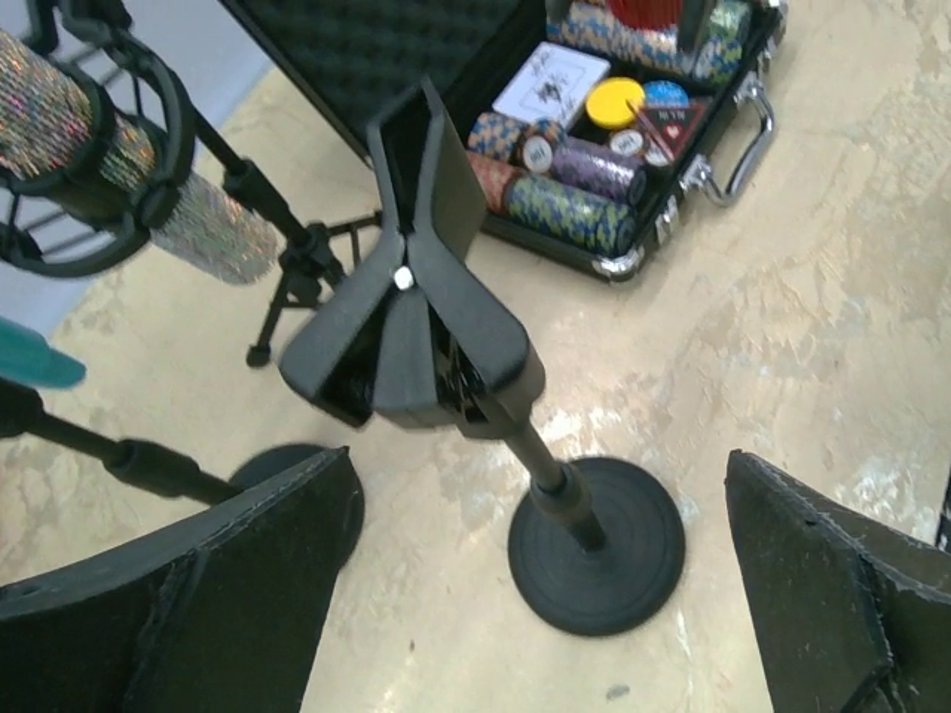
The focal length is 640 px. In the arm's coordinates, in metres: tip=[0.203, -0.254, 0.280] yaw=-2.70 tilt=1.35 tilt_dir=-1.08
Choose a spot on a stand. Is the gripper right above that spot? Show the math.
Stand: at (412, 352)
Where the gripper would land: (638, 612)
Offset right in the picture ≈ -0.018 m
Offset up in the picture ≈ 0.013 m
Picture right, in the arm's axes = (cos(yaw), sin(yaw)) = (cos(-2.70), sin(-2.70)) = (-0.904, -0.427)
Picture up, in the arm's axes = (-sin(yaw), cos(yaw)) = (0.427, -0.904)
Move = offset right * picture right + offset up * picture up = -0.018 * (-0.904, -0.427) + 0.013 * (0.427, -0.904) = (0.022, -0.004) m
New position = tip + move = (0.203, -0.254) + (0.022, -0.004) = (0.225, -0.258) m
Distance to move = sqrt(0.022^2 + (-0.004)^2) = 0.022 m
Lined up (within 0.02 m)? 0.022 >= 0.02, so no
